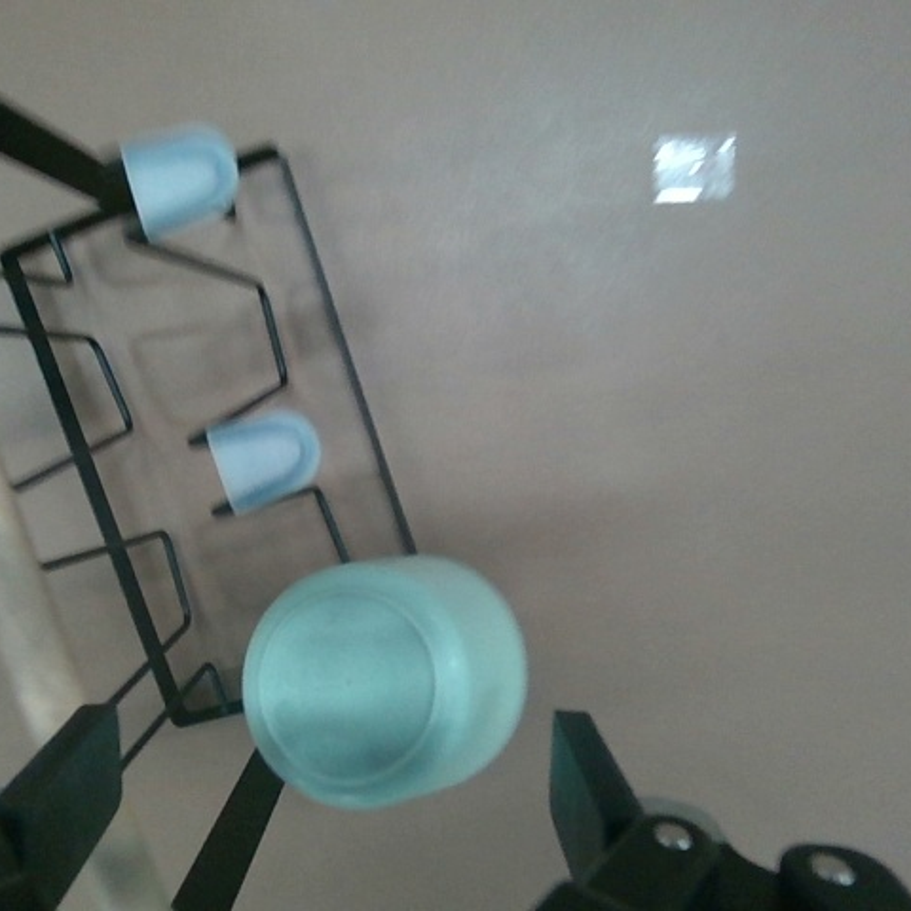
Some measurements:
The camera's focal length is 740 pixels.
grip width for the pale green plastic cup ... 61 millimetres
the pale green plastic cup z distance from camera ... 190 millimetres
